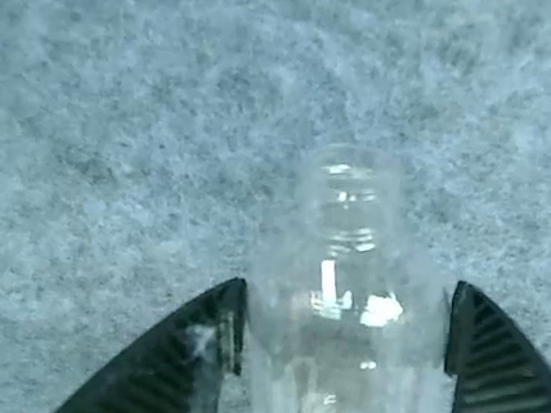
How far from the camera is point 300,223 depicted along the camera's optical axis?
0.129 m

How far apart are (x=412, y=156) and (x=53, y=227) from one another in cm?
8.5

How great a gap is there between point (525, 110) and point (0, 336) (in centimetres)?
14.0

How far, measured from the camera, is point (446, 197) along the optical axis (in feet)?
0.422

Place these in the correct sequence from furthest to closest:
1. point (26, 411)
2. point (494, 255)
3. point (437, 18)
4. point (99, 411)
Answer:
point (26, 411)
point (494, 255)
point (437, 18)
point (99, 411)

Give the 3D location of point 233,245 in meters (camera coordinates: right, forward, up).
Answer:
(-0.010, 0.138, -0.009)

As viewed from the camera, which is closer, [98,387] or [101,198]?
[98,387]

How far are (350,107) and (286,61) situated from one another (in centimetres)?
1.7

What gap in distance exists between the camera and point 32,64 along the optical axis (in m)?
0.123

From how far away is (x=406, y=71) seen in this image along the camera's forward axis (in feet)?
0.385

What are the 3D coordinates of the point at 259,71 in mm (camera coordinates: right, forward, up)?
(-3, 120, 28)

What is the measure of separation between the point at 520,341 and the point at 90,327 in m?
0.104

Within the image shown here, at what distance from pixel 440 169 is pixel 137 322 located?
85mm

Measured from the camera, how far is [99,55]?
4.77 inches

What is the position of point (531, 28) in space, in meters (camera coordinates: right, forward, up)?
(0.050, 0.112, 0.035)

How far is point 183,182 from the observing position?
13.2 centimetres

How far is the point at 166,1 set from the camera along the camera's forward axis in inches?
4.54

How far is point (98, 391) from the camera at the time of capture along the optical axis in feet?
0.299

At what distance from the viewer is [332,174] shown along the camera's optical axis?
0.127m

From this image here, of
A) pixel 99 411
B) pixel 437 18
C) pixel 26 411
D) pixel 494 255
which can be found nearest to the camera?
pixel 99 411

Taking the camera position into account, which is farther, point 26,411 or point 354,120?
point 26,411

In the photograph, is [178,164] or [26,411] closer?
[178,164]
